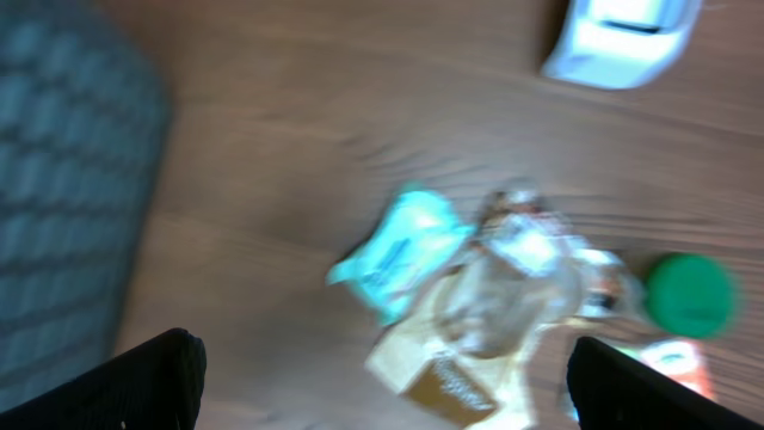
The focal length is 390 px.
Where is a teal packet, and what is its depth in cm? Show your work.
Pixel: (414, 243)
Edge pixels: (362, 298), (445, 199)
Apparent size = sqrt((445 - 362)^2 + (298 - 199)^2) = 129 px
Real size ≈ 12.2 cm
Distance = focal length * real size / apparent size = 390 * 12.2 / 129 = 36.9 cm
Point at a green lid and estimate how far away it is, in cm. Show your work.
Pixel: (690, 290)
Edge pixels: (647, 296), (733, 296)
Apparent size = 733 - 647 = 86 px
Real size ≈ 6.6 cm
Distance = focal length * real size / apparent size = 390 * 6.6 / 86 = 29.9 cm
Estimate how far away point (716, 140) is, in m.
0.392
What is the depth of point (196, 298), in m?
0.380
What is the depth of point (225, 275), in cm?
38.2
